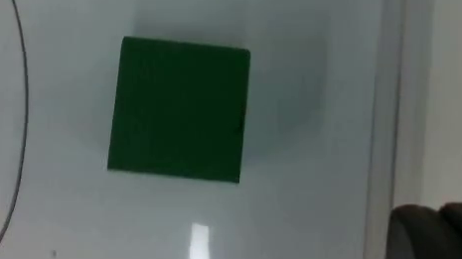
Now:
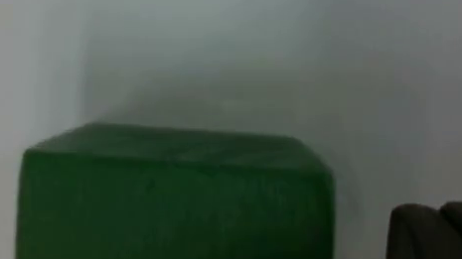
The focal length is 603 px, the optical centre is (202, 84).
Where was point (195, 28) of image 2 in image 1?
[196, 6]
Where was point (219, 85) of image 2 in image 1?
[207, 37]
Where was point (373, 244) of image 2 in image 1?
[286, 123]
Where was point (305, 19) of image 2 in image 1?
[254, 3]
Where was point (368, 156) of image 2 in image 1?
[285, 76]
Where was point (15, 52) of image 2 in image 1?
[98, 15]
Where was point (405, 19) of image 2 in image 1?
[307, 5]
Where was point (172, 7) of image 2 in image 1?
out of view
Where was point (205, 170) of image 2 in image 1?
[201, 51]
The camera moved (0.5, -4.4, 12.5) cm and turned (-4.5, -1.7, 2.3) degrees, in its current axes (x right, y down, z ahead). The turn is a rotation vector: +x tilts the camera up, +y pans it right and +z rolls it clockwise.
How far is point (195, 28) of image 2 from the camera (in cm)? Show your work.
In image 1: (196, 6)
Lens distortion: small
Corrected for the turn = (196, 6) rotated by (4.5, 1.7, -2.3) degrees = (210, -43)
Disparity in y = -43 - 28 = -71 px
Pixels from centre = -43 - 84 = -127 px
Depth = (focal length × move down - pixels from centre × move ahead) / disparity = (603 × (-4.4) - (-127) × 12.5) / (-71) = (-2653.2 - (-1587.5)) / (-71) = -1065.7 / (-71) = 15.0 cm
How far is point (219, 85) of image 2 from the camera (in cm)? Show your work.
In image 1: (207, 37)
Lens distortion: small
Corrected for the turn = (207, 37) rotated by (4.5, 1.7, -2.3) degrees = (222, -12)
Disparity in y = -12 - 85 = -97 px
Pixels from centre = -12 - 84 = -96 px
Depth = (focal length × move down - pixels from centre × move ahead) / disparity = (603 × (-4.4) - (-96) × 12.5) / (-97) = (-2653.2 - (-1200)) / (-97) = -1453.2 / (-97) = 15.0 cm
